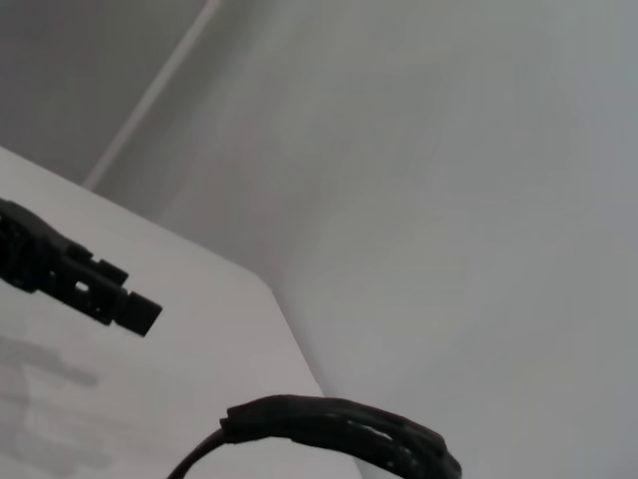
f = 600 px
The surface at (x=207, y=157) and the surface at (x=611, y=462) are 83.4 cm apart.
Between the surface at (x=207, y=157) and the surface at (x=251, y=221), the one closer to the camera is the surface at (x=251, y=221).
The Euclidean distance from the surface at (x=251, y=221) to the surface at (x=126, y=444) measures 53.7 cm.
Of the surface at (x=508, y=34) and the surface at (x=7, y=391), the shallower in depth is the surface at (x=7, y=391).
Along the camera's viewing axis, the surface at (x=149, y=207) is 118.2 cm out.
